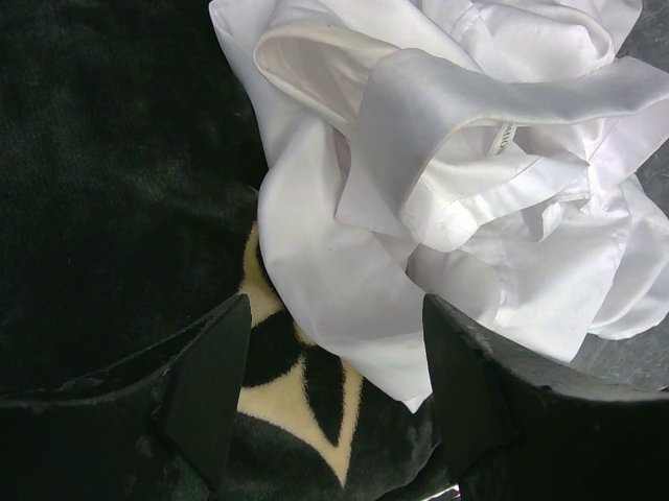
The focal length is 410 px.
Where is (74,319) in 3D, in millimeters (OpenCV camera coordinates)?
(-118, 31, 179)

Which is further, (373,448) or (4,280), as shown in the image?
(373,448)

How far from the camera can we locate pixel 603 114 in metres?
0.18

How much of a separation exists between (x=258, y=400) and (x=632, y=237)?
32.6cm

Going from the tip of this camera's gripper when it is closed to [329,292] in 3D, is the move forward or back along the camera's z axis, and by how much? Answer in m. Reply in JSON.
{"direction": "forward", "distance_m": 0.067}

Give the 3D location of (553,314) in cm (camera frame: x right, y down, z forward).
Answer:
(13.9, 4.2, 26.4)

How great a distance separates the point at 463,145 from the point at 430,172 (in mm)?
23

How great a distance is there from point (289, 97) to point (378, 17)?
0.192 feet

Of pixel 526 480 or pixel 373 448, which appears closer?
pixel 526 480

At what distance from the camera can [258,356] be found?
20.2cm

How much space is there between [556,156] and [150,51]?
0.694 ft

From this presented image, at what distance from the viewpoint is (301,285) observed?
209mm

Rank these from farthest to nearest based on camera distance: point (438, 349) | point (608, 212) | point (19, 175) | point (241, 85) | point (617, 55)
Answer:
1. point (617, 55)
2. point (608, 212)
3. point (241, 85)
4. point (19, 175)
5. point (438, 349)

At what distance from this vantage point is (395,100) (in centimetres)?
15.4

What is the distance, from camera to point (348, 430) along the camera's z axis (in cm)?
22.3

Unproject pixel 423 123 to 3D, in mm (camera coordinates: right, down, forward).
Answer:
(30, -45, 145)

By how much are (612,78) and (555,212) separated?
0.08 m

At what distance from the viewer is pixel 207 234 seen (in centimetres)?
20.3

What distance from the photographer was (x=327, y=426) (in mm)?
218

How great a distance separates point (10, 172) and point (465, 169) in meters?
0.20

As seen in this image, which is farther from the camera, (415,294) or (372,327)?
(415,294)

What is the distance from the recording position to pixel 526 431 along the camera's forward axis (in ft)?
0.21

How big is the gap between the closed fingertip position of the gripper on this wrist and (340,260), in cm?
8.2

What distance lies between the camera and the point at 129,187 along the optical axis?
0.18m

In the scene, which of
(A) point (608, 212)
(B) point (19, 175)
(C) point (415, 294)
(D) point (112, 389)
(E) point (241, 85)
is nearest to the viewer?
(D) point (112, 389)

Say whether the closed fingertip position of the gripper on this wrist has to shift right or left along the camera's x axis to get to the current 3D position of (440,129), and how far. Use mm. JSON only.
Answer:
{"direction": "right", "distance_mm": 37}

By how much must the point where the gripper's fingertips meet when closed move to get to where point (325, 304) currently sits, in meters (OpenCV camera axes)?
(-0.005, 0.009, 0.059)
